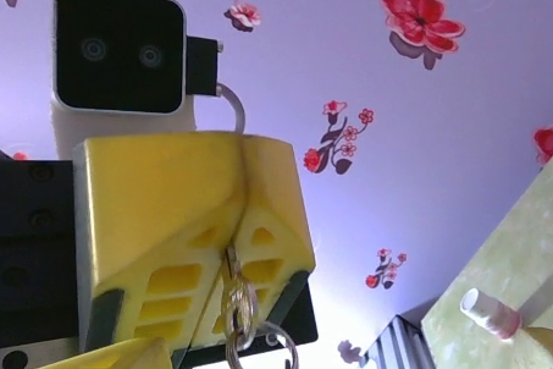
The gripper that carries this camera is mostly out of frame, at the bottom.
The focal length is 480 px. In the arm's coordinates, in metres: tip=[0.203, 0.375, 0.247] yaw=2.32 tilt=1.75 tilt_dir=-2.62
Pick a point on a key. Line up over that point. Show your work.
Key: pixel (231, 262)
Spot straight below the gripper: (340, 355)
Gap right in the image ≈ -0.001 m
Gap up in the image ≈ 0.009 m
Image right, in the arm's axes = (cos(yaw), sin(yaw)) = (cos(2.32), sin(2.32)) = (-0.681, 0.732)
Image up, in the arm's axes = (-sin(yaw), cos(yaw)) = (-0.732, -0.681)
Move = gap right * image right + gap up * image up = -0.001 * (-0.681, 0.732) + 0.009 * (-0.732, -0.681) = (-0.006, -0.007) m
Target = tip + move = (0.203, 0.375) + (-0.006, -0.007) = (0.197, 0.368) m
Length of the move = sqrt((-0.006)^2 + (-0.007)^2) = 0.009 m
Lined up before the move (within 0.02 m)? 0.009 < 0.02, so yes
